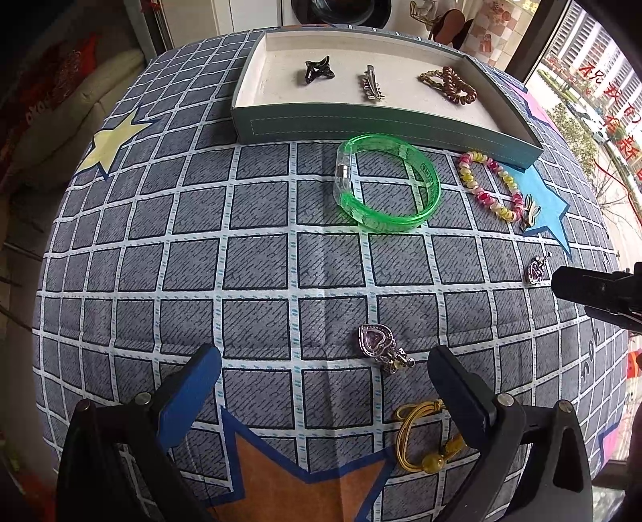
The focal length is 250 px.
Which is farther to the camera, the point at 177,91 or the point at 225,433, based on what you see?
the point at 177,91

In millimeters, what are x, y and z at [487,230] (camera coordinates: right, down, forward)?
(122, -33, 153)

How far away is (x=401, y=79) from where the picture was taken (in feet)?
0.664

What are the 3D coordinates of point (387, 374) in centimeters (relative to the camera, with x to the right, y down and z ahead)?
(3.5, 5.4, 12.3)

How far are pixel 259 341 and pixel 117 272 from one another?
119 mm

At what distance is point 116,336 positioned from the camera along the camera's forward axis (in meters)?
0.119

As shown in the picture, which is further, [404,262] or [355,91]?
[355,91]

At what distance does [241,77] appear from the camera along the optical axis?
0.147m

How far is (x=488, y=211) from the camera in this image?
0.159 metres

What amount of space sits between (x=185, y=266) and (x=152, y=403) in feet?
0.309

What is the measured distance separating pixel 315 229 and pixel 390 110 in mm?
99

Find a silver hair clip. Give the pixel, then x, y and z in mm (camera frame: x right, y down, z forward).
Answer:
(370,82), at (45, -185, 183)

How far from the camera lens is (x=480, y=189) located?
15.6 centimetres

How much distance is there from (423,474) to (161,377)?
168 mm

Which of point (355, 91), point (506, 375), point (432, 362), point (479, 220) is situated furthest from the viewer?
point (355, 91)

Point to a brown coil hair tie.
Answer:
(451, 85)

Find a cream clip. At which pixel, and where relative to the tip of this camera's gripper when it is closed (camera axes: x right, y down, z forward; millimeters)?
(529,210), offset (187, -93, 31)

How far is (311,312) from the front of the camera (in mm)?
131

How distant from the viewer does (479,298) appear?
137 mm

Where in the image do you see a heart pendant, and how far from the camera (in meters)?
(379, 346), 0.127 meters

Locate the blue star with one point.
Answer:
(550, 205)

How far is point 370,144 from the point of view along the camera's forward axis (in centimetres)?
16.1
